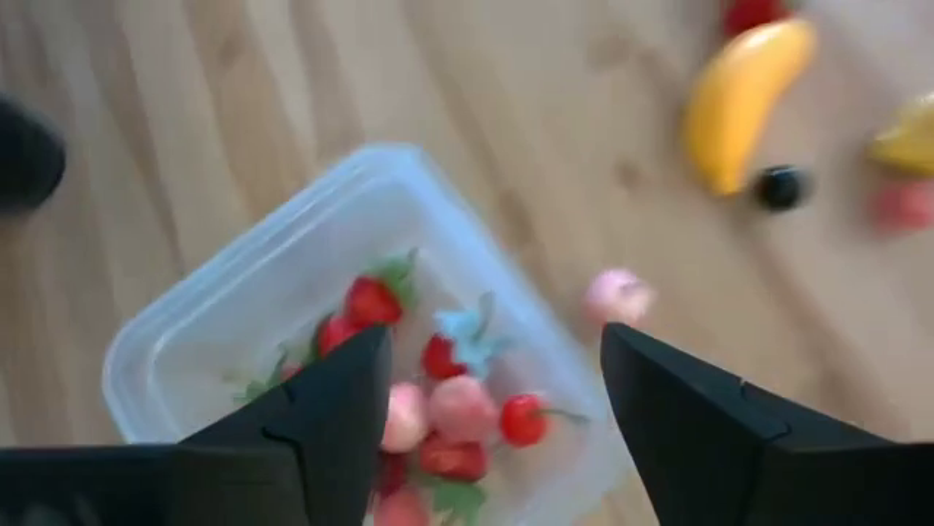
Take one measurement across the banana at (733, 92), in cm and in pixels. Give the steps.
Real size ≈ 3.9 cm
Edges: (701, 76), (770, 112)
Apparent size = √((770 - 701)² + (112 - 76)²) = 78 px
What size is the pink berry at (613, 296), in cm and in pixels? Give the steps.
Real size ≈ 2.9 cm
Edges: (593, 280), (641, 319)
Apparent size = √((641 - 593)² + (319 - 280)²) = 62 px
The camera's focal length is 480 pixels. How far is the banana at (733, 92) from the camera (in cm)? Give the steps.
Distance from the camera = focal length · real size / apparent size = 480 · 3.9 / 78 = 24.0 cm
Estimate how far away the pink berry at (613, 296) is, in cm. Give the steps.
Distance from the camera = focal length · real size / apparent size = 480 · 2.9 / 62 = 22.5 cm
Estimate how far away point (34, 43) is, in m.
0.334
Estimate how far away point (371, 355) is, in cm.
8.6
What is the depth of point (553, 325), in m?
0.252
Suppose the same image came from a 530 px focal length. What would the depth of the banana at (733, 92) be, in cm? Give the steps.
Distance from the camera = focal length · real size / apparent size = 530 · 3.9 / 78 = 26.5 cm
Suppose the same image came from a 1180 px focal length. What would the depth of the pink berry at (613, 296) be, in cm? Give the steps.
Distance from the camera = focal length · real size / apparent size = 1180 · 2.9 / 62 = 55.2 cm
